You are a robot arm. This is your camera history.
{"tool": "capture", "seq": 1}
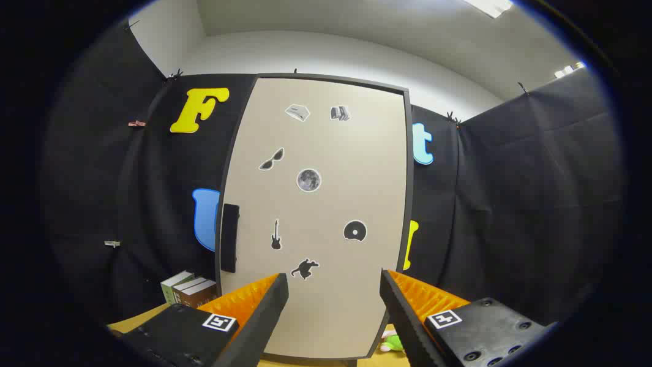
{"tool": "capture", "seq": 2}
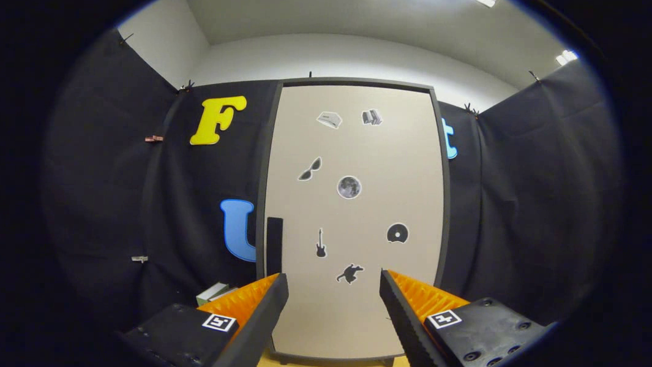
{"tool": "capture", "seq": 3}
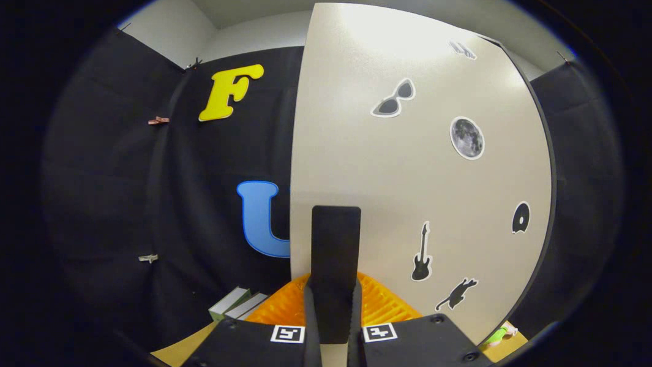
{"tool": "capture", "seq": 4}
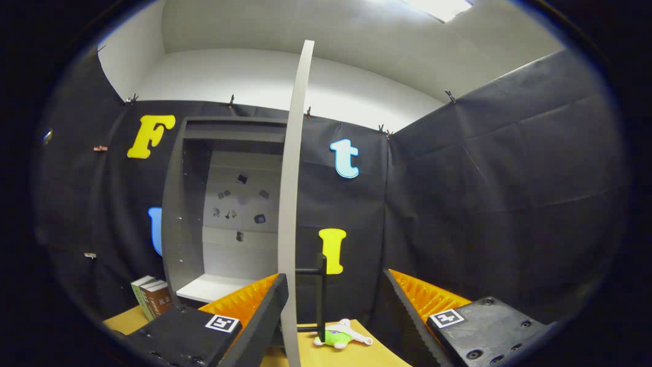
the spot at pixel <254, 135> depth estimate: 28 centimeters
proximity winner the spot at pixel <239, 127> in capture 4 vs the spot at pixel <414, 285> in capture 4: The spot at pixel <414, 285> in capture 4
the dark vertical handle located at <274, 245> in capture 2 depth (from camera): 35 centimeters
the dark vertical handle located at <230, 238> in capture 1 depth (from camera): 33 centimeters
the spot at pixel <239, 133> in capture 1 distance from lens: 38 centimeters
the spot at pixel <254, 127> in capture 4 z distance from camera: 28 centimeters
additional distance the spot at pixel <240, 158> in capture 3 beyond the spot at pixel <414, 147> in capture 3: 53 centimeters
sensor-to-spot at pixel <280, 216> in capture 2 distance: 36 centimeters
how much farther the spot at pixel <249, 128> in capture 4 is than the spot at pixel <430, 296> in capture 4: 20 centimeters
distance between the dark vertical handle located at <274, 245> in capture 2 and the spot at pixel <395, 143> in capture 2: 32 centimeters
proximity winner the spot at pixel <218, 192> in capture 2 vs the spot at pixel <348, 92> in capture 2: The spot at pixel <348, 92> in capture 2
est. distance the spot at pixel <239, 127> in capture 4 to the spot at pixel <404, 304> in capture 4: 32 centimeters
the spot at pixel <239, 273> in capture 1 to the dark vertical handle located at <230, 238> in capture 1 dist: 8 centimeters
